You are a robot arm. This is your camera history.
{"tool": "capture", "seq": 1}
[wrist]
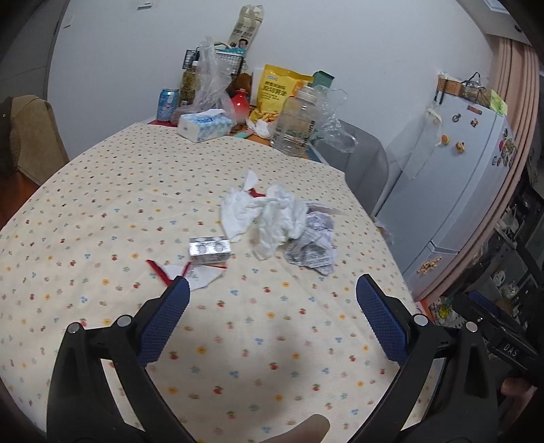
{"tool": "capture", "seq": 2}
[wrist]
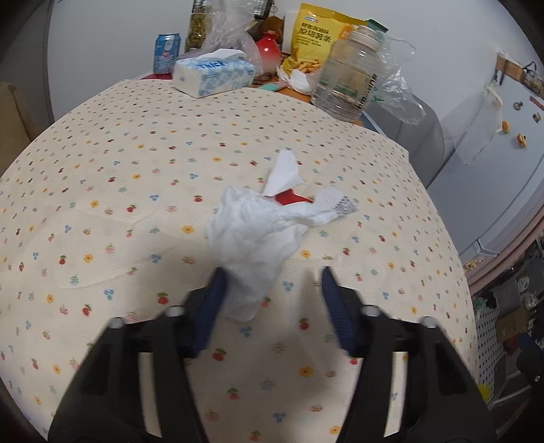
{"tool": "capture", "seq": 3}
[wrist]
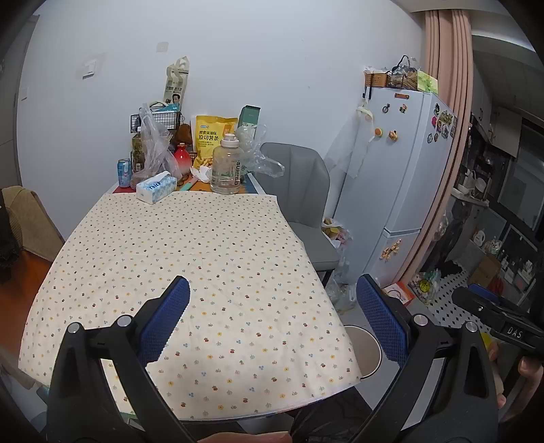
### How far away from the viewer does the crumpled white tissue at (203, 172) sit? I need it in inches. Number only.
35.6

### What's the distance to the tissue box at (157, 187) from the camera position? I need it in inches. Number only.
25.1

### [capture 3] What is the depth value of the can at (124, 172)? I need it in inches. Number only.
26.8

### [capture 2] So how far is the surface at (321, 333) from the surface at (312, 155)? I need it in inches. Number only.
8.2

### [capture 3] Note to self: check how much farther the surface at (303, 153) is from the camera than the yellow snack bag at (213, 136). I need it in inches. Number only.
13.8

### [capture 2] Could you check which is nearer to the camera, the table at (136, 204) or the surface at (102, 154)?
table at (136, 204)

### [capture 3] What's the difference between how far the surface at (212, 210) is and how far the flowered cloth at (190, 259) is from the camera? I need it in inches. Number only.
8.8

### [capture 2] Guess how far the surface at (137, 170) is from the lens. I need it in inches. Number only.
6.5

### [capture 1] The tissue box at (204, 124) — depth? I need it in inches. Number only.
18.9

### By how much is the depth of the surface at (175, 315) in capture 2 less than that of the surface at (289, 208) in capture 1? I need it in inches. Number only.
7.9

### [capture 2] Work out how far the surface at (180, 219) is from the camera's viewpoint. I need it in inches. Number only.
5.8

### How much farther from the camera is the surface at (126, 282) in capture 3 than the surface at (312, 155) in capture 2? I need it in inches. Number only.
3.6

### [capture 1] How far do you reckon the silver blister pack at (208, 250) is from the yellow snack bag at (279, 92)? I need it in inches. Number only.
29.7

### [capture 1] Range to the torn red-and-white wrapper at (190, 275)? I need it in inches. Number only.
8.1

